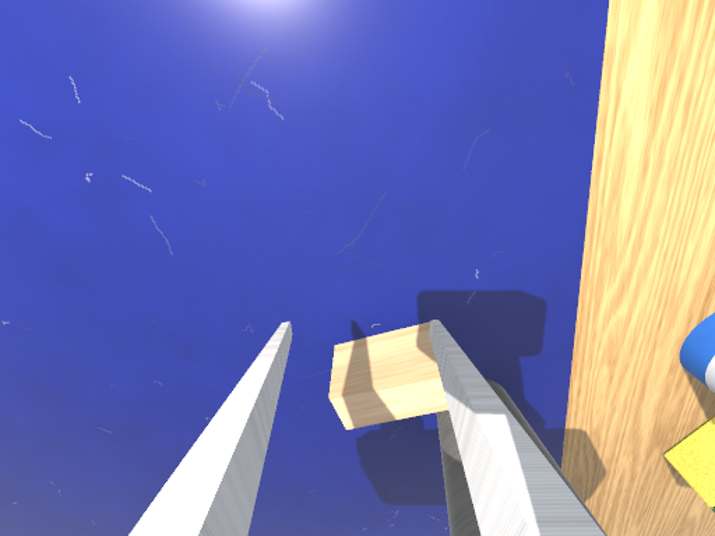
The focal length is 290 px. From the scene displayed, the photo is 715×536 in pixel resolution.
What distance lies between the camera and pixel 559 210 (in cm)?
13.7

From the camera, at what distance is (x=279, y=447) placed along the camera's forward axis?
0.22 metres

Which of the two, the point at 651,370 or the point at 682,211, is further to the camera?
the point at 651,370

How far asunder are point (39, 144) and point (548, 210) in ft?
0.75

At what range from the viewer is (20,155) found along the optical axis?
5.07 inches

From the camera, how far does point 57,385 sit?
196mm

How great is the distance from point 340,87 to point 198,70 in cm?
5.5

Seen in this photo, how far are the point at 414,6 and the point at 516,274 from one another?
4.89 inches

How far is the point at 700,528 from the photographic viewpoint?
0.27 metres

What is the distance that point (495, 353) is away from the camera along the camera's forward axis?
0.18 m

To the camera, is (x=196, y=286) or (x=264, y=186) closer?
(x=264, y=186)

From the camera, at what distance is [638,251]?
0.478ft

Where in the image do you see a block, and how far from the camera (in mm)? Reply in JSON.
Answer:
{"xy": [386, 377], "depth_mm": 143}

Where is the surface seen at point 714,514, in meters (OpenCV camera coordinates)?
(0.316, 0.218, 0.260)

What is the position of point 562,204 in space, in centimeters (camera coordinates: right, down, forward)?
(9.4, -2.9, 13.6)

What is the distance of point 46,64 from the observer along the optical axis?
0.11m

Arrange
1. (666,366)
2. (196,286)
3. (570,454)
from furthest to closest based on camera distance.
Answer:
(570,454), (666,366), (196,286)

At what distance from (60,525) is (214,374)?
28.5 cm
